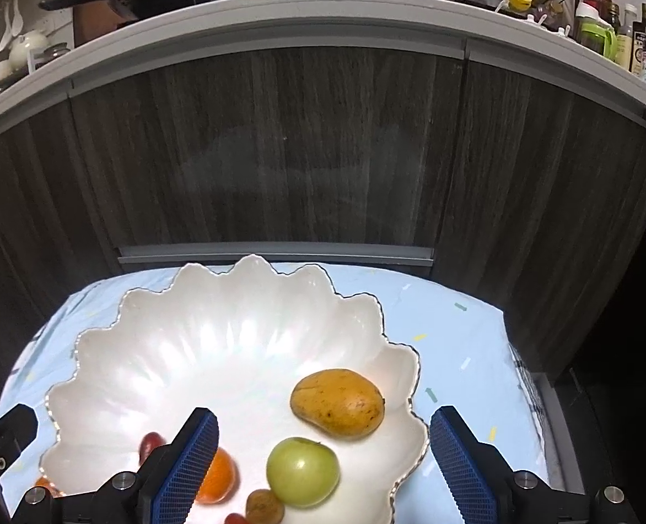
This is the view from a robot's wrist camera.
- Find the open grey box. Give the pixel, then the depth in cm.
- no open grey box in this image
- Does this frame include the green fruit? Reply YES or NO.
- YES
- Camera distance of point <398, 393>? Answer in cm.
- approximately 21.7 cm
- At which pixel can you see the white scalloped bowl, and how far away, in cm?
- <230, 293>, 31.3 cm
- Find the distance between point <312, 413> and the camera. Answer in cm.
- approximately 22.3 cm
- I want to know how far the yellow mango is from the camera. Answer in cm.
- approximately 21.5 cm
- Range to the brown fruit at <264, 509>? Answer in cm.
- approximately 17.0 cm
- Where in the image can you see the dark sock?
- not in the image
